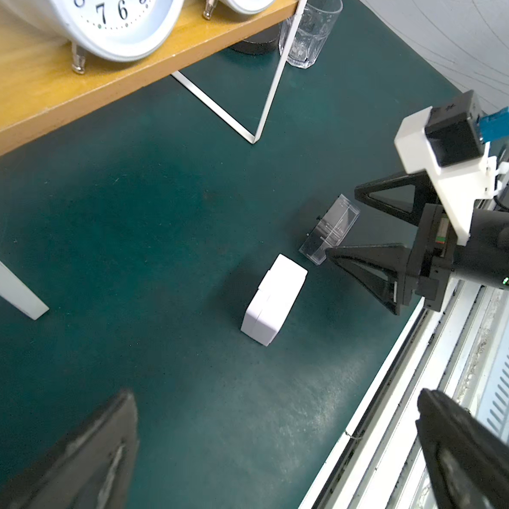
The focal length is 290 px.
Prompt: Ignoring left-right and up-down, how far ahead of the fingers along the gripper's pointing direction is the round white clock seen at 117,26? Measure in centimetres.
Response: 10.7 cm.

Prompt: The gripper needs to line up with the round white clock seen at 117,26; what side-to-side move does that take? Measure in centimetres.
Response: Left 8.0 cm.

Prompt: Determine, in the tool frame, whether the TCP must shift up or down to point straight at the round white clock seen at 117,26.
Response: Up.

